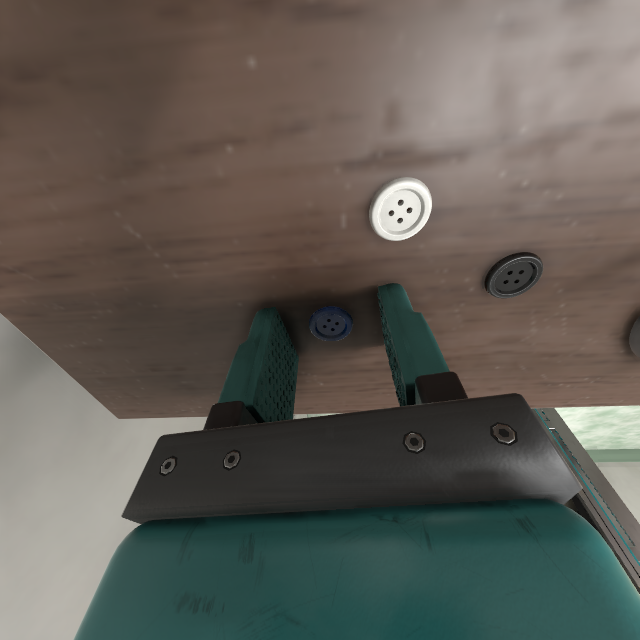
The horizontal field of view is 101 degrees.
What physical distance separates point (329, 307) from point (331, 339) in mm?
19

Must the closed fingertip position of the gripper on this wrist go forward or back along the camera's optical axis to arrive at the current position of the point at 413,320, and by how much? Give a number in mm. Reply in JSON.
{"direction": "back", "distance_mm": 38}

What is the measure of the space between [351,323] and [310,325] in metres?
0.020

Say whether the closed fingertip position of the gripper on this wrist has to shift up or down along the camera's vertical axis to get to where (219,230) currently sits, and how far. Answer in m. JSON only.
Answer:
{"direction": "up", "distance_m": 0.037}

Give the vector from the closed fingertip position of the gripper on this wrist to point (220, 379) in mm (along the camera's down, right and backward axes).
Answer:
(34, -68, -30)

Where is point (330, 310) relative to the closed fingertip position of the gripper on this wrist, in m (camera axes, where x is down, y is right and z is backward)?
(-0.007, -0.002, 0.011)

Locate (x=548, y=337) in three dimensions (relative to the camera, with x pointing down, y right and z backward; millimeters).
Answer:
(9, 117, -134)

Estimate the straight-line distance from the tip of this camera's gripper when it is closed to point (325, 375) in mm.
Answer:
40

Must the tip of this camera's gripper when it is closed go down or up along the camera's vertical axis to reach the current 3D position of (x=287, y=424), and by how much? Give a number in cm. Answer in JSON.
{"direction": "down", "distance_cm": 2.4}

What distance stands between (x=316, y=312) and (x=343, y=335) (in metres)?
0.019

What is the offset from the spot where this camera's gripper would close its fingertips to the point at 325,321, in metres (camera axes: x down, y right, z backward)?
(-0.002, -0.004, 0.005)

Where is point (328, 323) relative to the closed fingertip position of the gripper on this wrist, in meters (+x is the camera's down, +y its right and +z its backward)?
(-0.001, -0.003, 0.004)

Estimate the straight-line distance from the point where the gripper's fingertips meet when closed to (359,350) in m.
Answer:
0.023

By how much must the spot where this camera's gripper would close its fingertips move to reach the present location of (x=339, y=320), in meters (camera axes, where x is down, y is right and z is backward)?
(-0.003, 0.003, 0.005)

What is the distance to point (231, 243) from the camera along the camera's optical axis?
0.340ft

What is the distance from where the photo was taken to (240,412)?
0.082 metres

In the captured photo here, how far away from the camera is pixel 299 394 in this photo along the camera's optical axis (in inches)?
6.72

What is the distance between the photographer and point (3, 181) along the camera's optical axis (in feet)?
0.295

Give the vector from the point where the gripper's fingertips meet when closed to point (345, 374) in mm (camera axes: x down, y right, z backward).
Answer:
(30, 8, -25)

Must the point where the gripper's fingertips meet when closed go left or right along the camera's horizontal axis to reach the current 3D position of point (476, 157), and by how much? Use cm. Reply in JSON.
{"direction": "right", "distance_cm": 4.3}
